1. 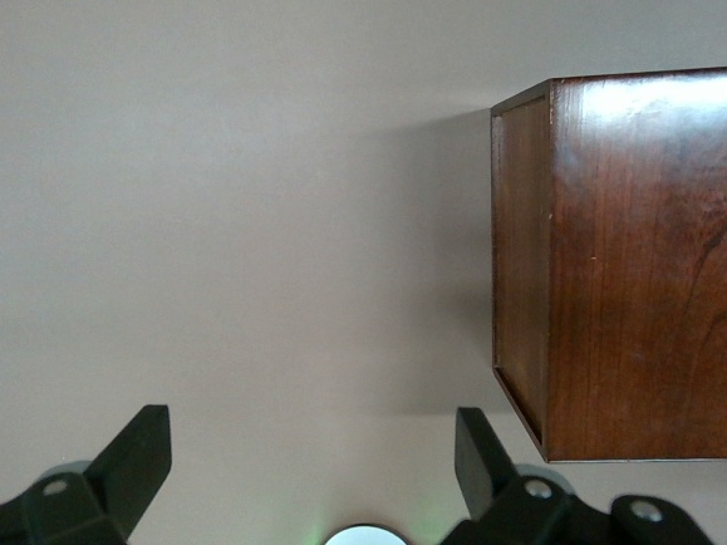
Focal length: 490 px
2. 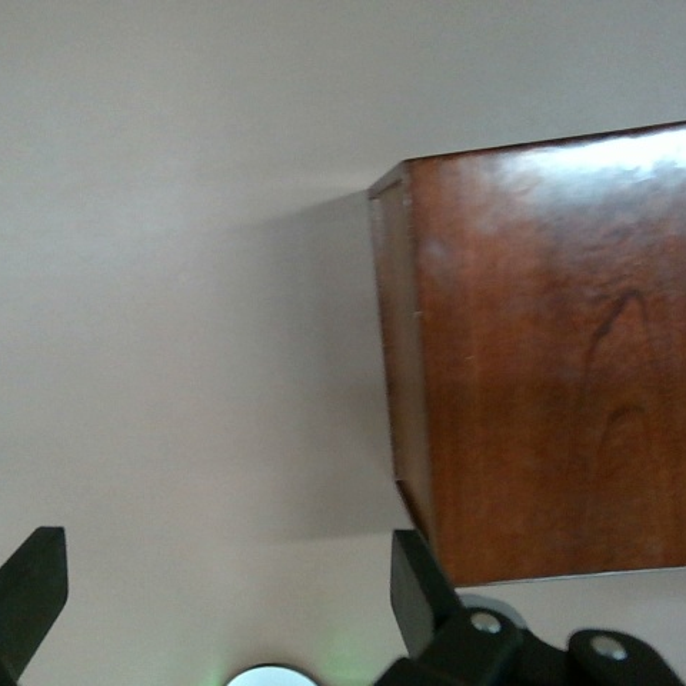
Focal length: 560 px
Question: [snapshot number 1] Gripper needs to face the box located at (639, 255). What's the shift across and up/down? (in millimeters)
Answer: Right by 263 mm and up by 35 mm.

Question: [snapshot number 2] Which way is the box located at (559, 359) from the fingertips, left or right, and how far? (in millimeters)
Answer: Right by 234 mm.

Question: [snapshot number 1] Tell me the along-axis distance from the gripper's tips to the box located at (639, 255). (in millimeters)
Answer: 253 mm.

